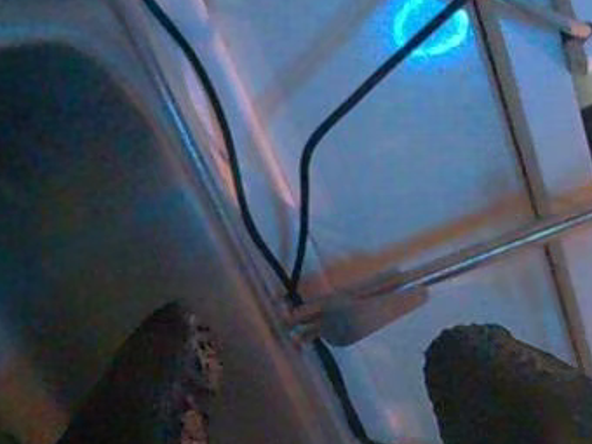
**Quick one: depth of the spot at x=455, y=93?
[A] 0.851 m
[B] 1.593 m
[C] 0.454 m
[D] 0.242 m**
C

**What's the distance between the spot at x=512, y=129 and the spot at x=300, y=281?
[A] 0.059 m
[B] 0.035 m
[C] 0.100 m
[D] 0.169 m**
D

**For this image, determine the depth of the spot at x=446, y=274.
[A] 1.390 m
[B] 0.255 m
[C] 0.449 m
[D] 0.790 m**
C

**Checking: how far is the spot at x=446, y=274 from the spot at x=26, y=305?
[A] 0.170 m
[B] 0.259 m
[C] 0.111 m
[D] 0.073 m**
B

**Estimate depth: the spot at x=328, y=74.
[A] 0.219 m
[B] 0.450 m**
B

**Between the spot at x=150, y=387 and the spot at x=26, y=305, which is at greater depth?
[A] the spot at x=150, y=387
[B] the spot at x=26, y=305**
B

